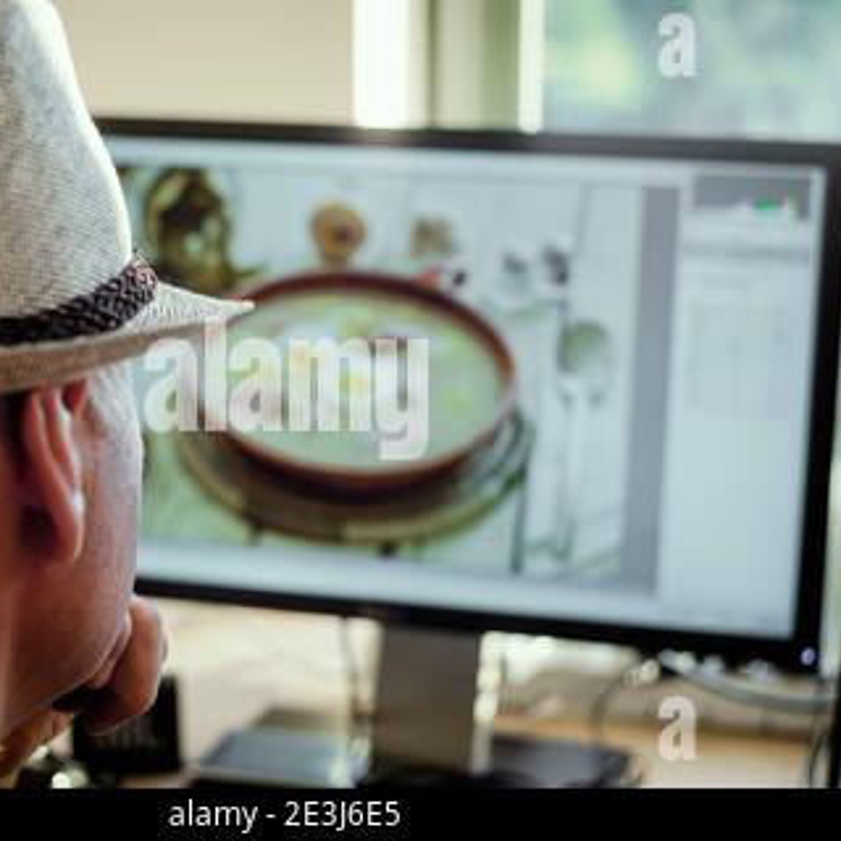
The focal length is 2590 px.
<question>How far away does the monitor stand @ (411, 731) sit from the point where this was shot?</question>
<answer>180.2 cm</answer>
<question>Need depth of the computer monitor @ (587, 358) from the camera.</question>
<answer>170.4 cm</answer>
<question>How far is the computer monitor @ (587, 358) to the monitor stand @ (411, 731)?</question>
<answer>29.7 cm</answer>
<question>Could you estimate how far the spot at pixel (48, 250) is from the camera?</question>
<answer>125.7 cm</answer>
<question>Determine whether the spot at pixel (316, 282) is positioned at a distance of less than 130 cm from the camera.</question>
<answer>No</answer>
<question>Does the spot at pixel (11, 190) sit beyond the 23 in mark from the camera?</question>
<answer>Yes</answer>
